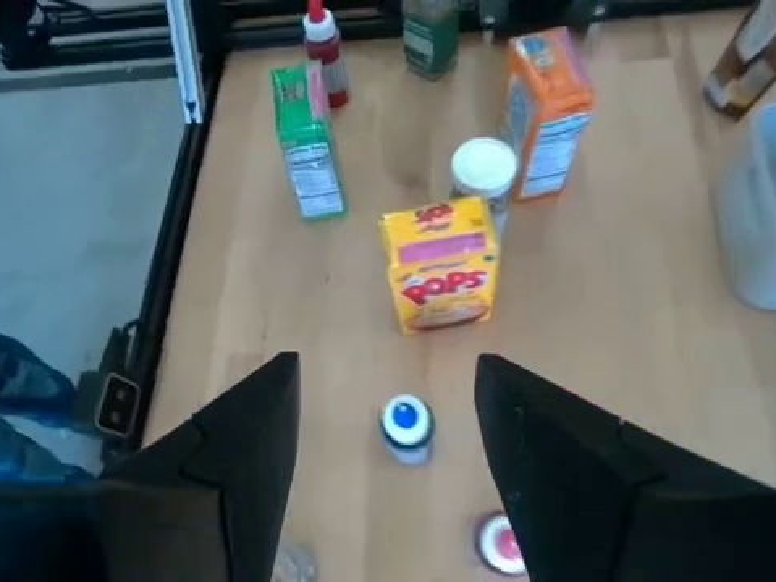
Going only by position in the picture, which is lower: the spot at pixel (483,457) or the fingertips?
the spot at pixel (483,457)
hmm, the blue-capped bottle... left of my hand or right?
right
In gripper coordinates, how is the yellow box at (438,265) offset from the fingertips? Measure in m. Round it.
right: 0.05 metres, then down: 0.05 metres, then forward: 0.23 metres
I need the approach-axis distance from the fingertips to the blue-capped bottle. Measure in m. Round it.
0.17 metres
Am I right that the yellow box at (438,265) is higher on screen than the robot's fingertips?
yes
